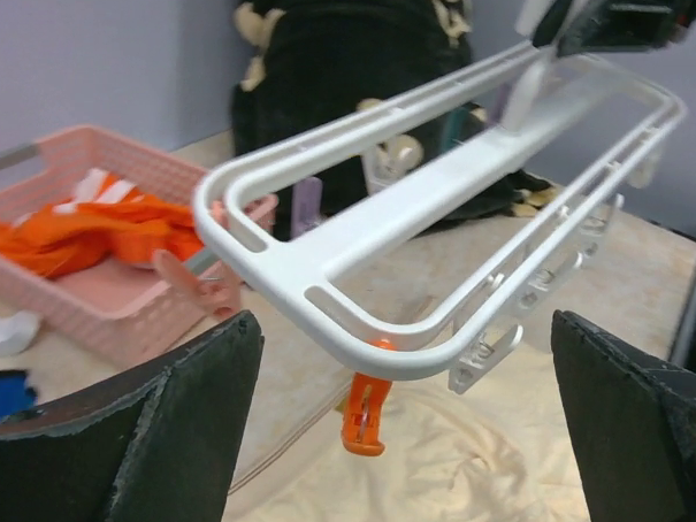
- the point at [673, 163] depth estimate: 71.5 centimeters
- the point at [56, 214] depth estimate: 54.0 centimeters
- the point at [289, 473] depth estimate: 39.1 centimeters
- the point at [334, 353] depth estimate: 16.7 centimeters
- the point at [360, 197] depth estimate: 59.1 centimeters
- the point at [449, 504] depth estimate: 37.6 centimeters
